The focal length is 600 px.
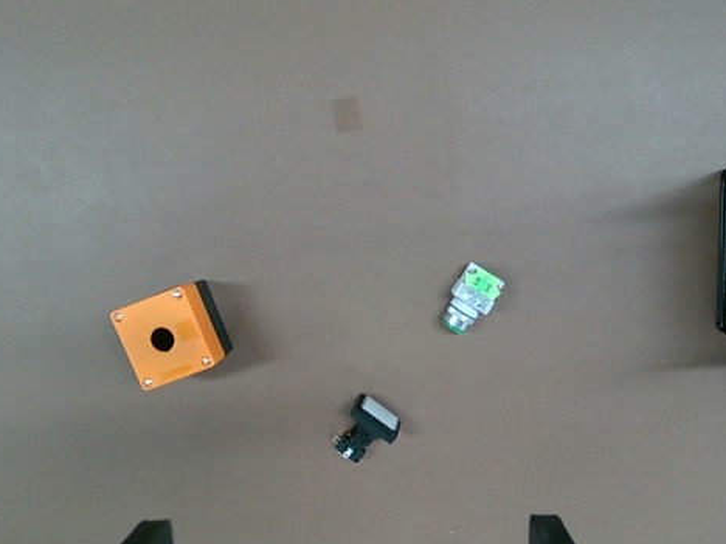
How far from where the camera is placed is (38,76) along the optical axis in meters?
0.585

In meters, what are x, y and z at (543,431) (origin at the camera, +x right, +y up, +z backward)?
(0.183, -0.162, -0.593)

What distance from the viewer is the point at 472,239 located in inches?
22.70

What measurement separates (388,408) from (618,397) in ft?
0.758

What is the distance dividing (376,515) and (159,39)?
0.511m

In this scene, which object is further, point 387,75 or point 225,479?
point 225,479

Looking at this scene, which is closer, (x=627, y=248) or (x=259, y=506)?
(x=627, y=248)

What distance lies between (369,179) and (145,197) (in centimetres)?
21.7

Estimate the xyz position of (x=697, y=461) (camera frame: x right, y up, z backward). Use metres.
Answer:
(0.343, -0.194, -0.587)

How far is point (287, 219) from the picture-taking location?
0.585 meters

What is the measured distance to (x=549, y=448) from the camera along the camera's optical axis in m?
0.595

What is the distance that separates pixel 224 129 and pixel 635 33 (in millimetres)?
391

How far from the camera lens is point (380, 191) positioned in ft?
1.892

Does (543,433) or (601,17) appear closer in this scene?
(601,17)

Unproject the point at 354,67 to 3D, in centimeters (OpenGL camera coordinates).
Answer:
(-0.7, 18.9, -56.7)

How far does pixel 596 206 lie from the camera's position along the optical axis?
1.859ft

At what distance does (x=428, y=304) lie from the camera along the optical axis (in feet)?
1.921

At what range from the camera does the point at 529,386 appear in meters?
0.589

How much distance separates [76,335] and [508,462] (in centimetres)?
45.4

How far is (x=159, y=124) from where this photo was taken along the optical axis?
58.3 cm

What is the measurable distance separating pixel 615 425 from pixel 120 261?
1.703 feet
